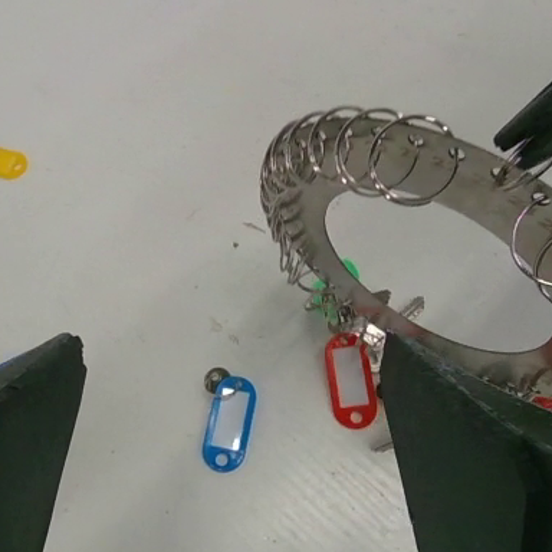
- Which sideways direction is away from the red tag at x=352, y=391 for the gripper, left or right?
- left
- After a forward step of 20 mm, would the gripper's fingertips sit short of the blue-tagged key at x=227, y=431? Return a boolean.
- true
- Moving the blue-tagged key toward the red tag: is that a move to the left or to the right in this view?
- right
